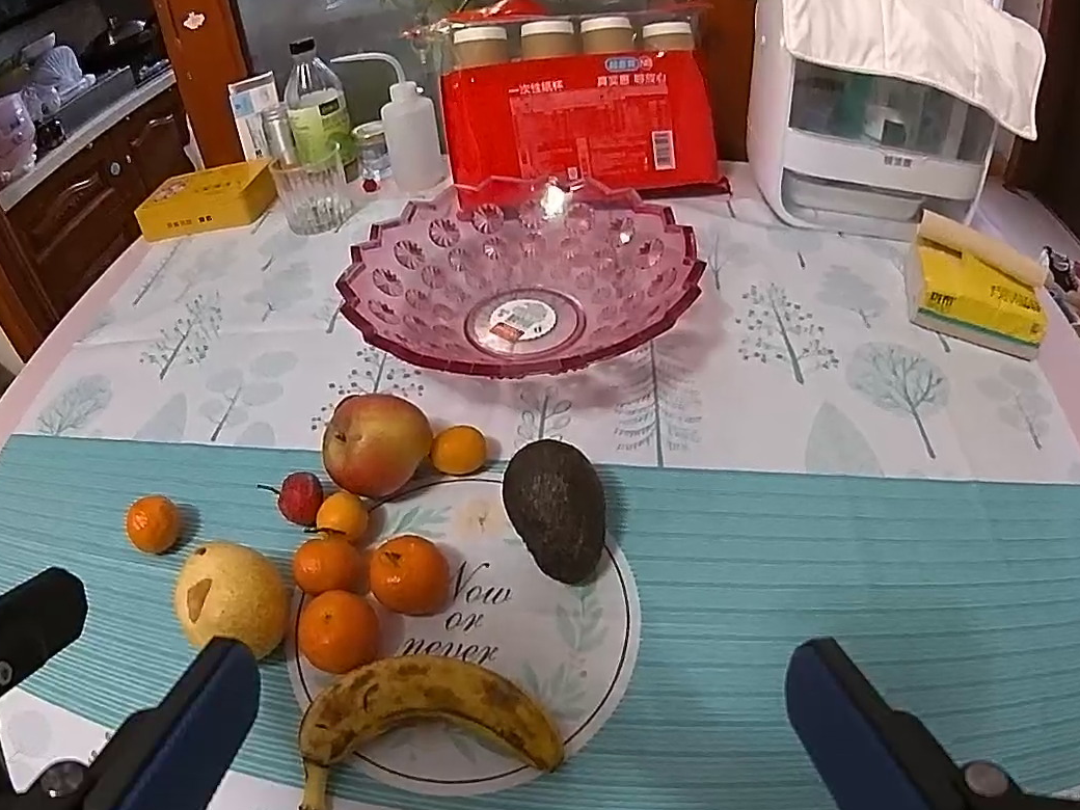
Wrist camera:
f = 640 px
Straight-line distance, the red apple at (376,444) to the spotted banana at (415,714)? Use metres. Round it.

0.16

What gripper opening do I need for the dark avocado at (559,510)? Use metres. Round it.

0.05

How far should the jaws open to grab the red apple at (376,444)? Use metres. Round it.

0.07

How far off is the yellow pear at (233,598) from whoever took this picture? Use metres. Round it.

0.31

